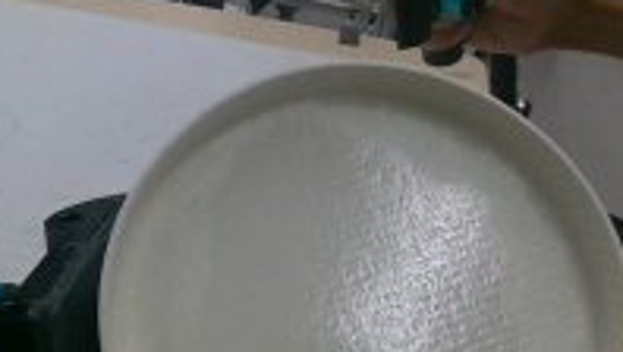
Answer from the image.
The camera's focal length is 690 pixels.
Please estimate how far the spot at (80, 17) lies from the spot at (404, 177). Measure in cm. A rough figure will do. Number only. 58
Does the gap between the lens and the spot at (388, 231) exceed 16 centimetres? No
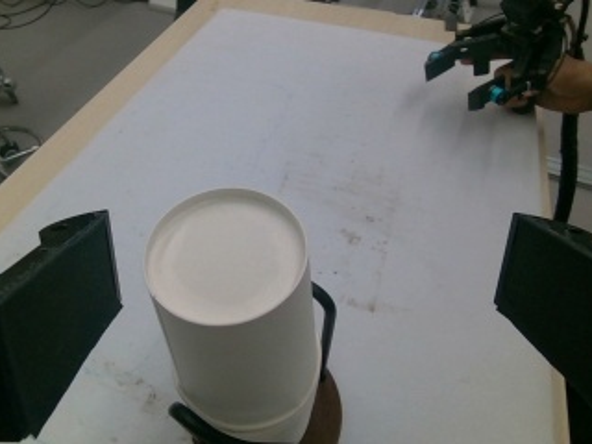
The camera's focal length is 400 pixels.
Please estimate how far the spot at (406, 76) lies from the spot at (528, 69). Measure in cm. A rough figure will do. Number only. 17
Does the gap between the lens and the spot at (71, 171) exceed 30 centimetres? Yes
